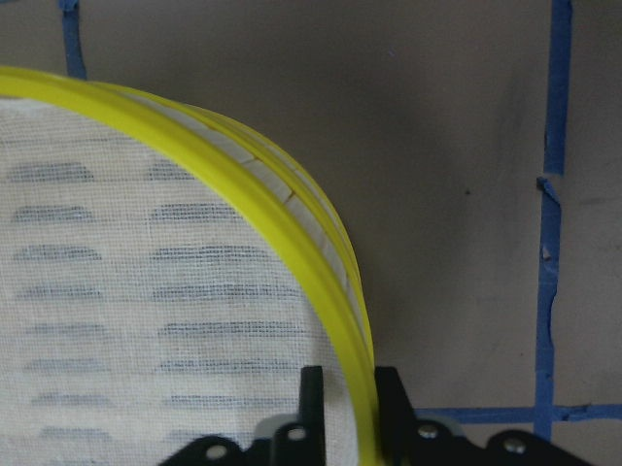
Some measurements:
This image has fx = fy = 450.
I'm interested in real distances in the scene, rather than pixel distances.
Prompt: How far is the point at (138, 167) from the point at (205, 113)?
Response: 7.9 centimetres.

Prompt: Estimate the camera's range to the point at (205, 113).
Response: 22.8 centimetres.

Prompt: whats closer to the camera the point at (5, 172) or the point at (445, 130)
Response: The point at (5, 172).

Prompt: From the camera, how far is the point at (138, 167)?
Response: 15.9 centimetres.

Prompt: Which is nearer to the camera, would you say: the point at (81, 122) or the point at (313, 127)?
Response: The point at (81, 122).

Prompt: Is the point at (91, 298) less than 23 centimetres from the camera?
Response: Yes.

